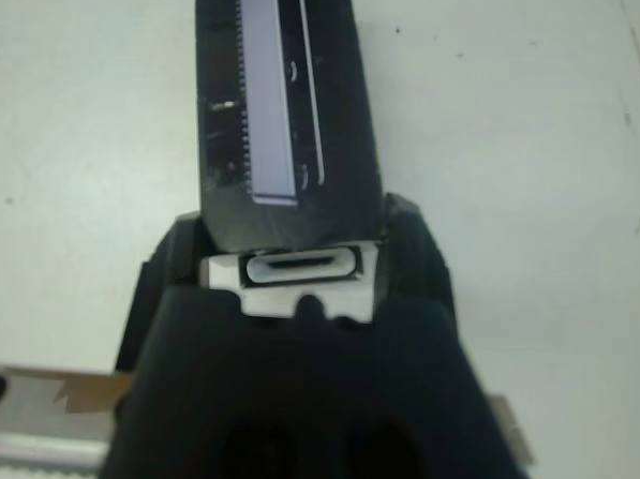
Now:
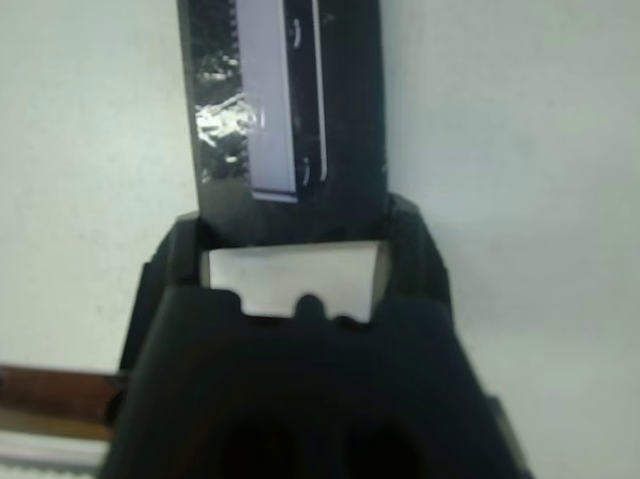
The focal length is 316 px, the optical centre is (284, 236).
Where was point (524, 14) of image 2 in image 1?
[463, 118]
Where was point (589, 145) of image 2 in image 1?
[516, 210]
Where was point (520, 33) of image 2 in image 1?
[460, 131]
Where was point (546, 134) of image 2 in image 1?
[483, 202]
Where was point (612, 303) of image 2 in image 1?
[548, 332]
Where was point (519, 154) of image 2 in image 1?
[464, 216]
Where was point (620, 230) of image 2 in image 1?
[546, 274]
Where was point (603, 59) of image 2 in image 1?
[522, 148]
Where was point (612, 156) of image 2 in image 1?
[535, 219]
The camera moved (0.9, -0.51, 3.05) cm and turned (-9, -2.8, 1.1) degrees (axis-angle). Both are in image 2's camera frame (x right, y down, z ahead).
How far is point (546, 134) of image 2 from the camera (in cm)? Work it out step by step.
In image 1: (483, 202)
Lens distortion: small
With the camera's turn undone = (483, 202) rotated by (9, 2.8, -1.1) degrees = (511, 144)
Shift in x = 511 - 546 = -35 px
Pixels from centre = 511 - 284 = 227 px
Depth = (focal length * move right - pixels from centre * move ahead) / shift = (316 * 0.9 - 227 * 3.05) / (-35) = (284.4 - 692.35) / (-35) = -407.95 / (-35) = 11.7 cm
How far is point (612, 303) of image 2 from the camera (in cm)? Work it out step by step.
In image 1: (548, 332)
Lens distortion: too large to triangulate
Estimated depth ≈ 11.0 cm
